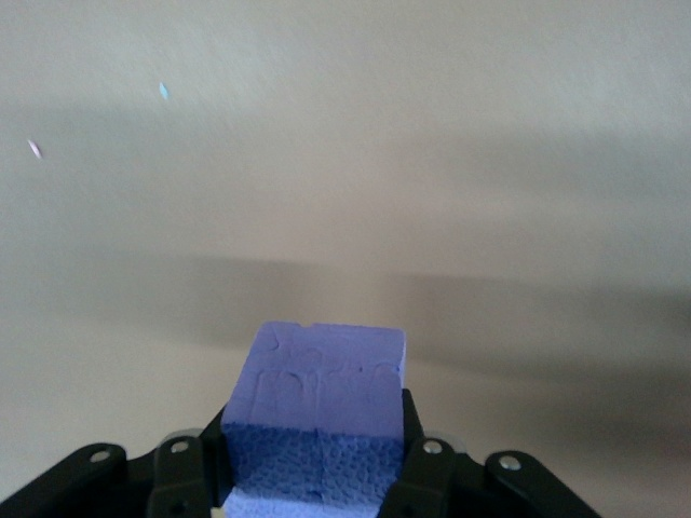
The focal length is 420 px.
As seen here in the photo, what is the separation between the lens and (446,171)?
24.8 cm

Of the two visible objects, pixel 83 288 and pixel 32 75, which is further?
pixel 83 288

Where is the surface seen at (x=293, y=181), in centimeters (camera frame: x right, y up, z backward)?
(-3.4, 5.1, -25.9)

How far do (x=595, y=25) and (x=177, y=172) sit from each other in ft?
0.823

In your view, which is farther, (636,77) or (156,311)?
(156,311)

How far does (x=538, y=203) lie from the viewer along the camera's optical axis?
0.248m

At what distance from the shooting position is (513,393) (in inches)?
11.32

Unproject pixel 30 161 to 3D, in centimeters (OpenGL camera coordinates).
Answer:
(-20.8, 6.7, -27.1)

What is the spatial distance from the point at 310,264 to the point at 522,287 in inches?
5.35

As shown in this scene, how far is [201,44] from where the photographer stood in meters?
0.239

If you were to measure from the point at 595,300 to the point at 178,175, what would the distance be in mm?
275

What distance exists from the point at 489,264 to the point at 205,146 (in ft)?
0.627

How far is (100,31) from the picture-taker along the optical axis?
0.795 feet

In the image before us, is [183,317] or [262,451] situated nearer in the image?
[262,451]

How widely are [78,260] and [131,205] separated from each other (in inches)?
2.39

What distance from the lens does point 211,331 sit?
29.7cm

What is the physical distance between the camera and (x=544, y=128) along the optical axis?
9.25 inches

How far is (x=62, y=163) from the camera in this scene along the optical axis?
0.885 feet

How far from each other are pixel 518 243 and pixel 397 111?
108 mm

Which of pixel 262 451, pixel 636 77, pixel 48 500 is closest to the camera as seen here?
pixel 48 500

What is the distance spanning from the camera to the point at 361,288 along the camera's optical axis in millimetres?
275

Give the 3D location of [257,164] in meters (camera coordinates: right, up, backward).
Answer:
(-0.056, 0.061, -0.258)

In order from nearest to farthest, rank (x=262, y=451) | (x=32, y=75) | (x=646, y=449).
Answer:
(x=262, y=451)
(x=32, y=75)
(x=646, y=449)
